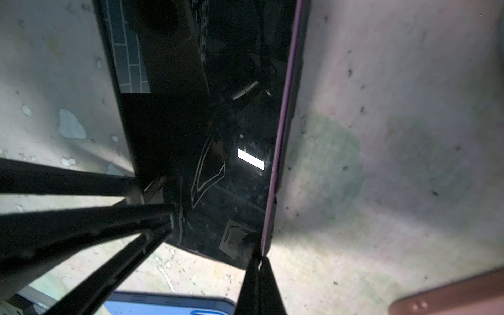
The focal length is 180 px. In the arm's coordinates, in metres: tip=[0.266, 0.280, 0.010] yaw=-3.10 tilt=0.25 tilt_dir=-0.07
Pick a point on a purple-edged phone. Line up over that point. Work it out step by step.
Purple-edged phone: pixel (207, 136)
Where the gripper would land: (257, 255)
Error right in the image ≈ -0.023 m
Error up in the image ≈ 0.062 m
Image right, in the arm's axes = (cos(yaw), sin(yaw)) = (cos(-3.10), sin(-3.10)) = (-0.999, -0.042)
Image up, in the arm's axes = (-sin(yaw), cos(yaw)) = (0.042, -0.999)
Move = error right × image right + error up × image up = -0.023 × (-0.999, -0.042) + 0.062 × (0.042, -0.999) = (0.026, -0.061) m
New position = tip + move = (0.266, 0.280) + (0.026, -0.061) = (0.292, 0.219) m
Distance to move = √(0.026² + (-0.061)²) = 0.066 m
Lined up before the move (within 0.02 m)? 0.066 ≥ 0.02, so no
